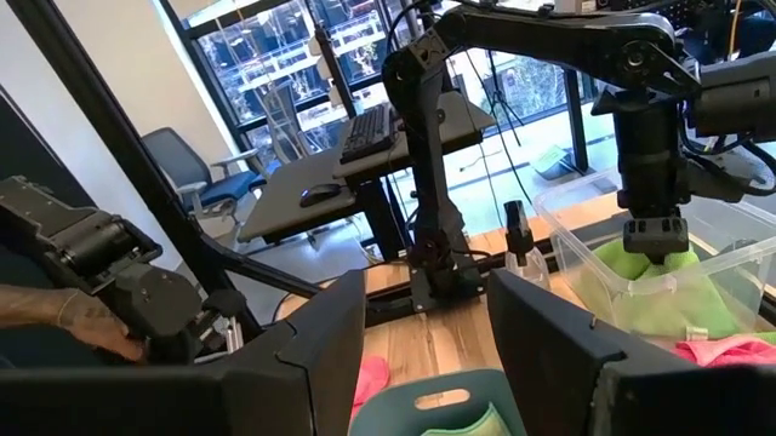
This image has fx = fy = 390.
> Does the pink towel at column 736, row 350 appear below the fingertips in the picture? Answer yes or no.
yes
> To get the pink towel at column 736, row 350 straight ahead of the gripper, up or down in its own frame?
down
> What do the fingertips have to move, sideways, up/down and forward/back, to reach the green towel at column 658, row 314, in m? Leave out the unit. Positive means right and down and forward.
+0.28, +0.20, +0.27
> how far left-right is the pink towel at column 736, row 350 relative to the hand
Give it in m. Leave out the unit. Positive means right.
+0.33
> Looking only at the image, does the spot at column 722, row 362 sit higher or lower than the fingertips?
lower
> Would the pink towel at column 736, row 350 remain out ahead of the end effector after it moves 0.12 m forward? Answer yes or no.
yes
